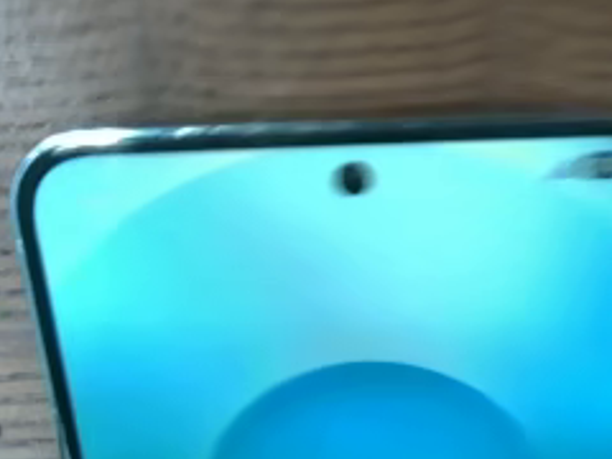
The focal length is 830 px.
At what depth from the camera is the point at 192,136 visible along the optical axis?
3.69 inches

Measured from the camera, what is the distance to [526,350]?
93mm

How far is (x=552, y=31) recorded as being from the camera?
87mm

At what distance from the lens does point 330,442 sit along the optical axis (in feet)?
0.319

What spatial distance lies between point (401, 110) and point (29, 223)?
0.043 metres

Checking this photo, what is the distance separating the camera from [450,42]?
8.9 cm

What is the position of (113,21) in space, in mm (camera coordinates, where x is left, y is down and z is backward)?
(19, -21, -92)

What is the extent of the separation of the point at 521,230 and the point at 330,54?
0.092 feet

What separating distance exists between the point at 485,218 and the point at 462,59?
17 mm

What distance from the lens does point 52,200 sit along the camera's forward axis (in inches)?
3.75

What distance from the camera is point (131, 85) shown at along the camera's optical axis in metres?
0.093

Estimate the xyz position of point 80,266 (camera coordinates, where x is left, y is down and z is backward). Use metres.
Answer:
(0.024, 0.004, -0.096)

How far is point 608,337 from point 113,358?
0.187 ft

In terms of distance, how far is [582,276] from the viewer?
9.0 centimetres

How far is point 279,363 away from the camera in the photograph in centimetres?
9.6

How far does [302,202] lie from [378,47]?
1.9 centimetres

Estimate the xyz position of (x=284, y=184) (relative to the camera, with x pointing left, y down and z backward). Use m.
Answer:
(0.002, -0.005, -0.092)
